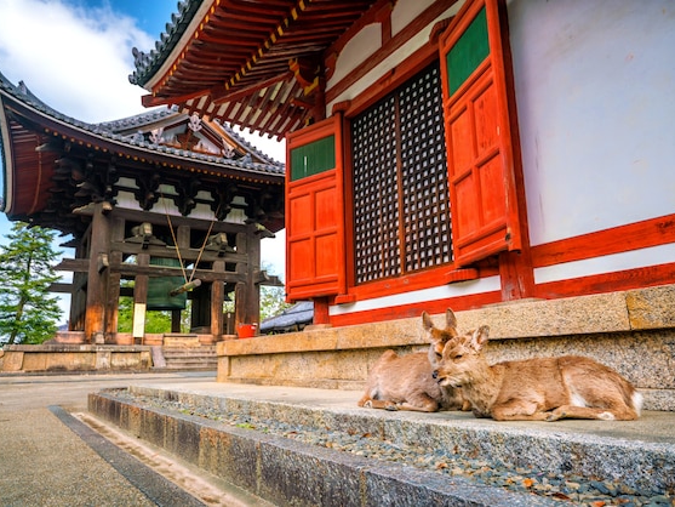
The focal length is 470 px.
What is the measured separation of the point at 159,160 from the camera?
16.1 m

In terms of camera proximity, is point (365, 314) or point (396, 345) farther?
point (365, 314)

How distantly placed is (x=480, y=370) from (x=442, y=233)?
329 cm

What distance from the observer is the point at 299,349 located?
6383 millimetres

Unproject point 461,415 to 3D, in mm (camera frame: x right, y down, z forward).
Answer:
(826, 1083, 3188)

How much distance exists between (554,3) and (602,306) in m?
3.06

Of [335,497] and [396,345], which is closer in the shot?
[335,497]

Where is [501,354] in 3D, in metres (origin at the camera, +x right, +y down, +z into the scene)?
(1.39, 0.86, 4.07)

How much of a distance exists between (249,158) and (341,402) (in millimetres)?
15788

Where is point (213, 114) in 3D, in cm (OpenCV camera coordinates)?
(-251, -281, 951)

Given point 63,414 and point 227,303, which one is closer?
point 63,414

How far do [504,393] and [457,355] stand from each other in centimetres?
38

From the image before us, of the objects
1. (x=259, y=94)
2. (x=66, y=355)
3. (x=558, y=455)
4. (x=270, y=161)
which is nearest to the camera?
(x=558, y=455)

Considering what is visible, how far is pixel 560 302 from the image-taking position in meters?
3.66

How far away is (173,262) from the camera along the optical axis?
17.9m

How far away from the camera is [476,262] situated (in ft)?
16.9

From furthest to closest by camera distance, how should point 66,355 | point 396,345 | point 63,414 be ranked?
point 66,355, point 63,414, point 396,345

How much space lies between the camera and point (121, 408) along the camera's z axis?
17.2ft

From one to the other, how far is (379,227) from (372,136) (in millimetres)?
1474

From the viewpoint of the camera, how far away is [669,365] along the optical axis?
10.6ft

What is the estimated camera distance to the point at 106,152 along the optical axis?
15.5 metres

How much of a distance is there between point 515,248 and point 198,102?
6.84m

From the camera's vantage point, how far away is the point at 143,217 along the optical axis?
56.7ft
